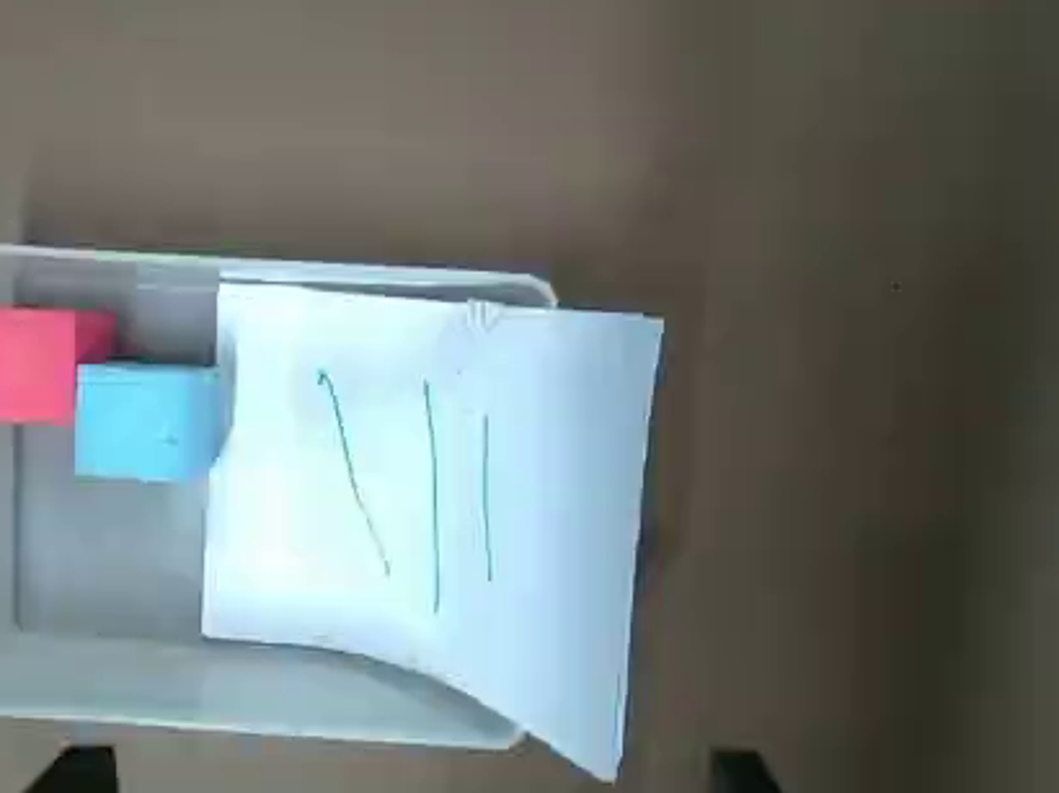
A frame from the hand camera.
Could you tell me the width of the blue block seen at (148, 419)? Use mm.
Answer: 80 millimetres.
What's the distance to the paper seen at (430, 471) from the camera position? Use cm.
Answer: 59.9 centimetres.
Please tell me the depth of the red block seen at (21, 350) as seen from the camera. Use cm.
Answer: 53.4 centimetres.
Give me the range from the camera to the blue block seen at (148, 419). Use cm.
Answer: 53.8 centimetres.
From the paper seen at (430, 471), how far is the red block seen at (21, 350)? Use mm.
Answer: 235 millimetres.
